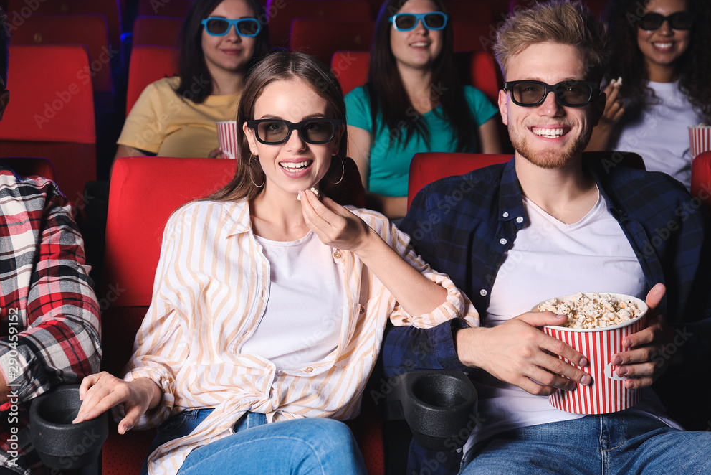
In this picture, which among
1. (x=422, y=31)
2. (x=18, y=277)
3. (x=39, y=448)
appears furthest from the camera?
(x=422, y=31)

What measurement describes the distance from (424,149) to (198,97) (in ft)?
2.70

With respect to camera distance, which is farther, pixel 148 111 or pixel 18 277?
pixel 148 111

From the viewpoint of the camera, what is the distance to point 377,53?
2155 mm

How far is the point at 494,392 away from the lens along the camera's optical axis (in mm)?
1157

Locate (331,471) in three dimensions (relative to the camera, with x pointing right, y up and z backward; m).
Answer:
(-0.03, -0.33, -0.89)

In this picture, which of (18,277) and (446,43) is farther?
(446,43)

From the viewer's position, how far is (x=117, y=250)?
4.17 feet

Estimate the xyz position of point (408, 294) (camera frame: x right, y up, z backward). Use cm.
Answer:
(9, -10, -109)

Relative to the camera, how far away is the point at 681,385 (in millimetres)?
1295

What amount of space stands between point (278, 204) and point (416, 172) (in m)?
0.41

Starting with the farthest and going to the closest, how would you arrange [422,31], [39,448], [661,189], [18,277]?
[422,31]
[661,189]
[18,277]
[39,448]

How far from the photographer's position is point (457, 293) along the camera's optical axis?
112 cm

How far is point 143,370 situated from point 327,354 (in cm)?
31

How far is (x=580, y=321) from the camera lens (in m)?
0.94

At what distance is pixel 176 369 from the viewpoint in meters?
1.10

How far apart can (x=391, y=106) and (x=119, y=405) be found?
1.41 m

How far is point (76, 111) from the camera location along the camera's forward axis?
212 cm

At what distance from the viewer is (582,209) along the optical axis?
1.29 metres

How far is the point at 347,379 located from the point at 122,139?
1.48 m

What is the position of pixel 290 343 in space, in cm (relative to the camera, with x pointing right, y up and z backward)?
(-11, -18, -110)

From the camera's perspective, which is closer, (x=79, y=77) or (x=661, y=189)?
(x=661, y=189)

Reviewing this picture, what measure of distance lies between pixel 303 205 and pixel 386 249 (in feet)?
0.53
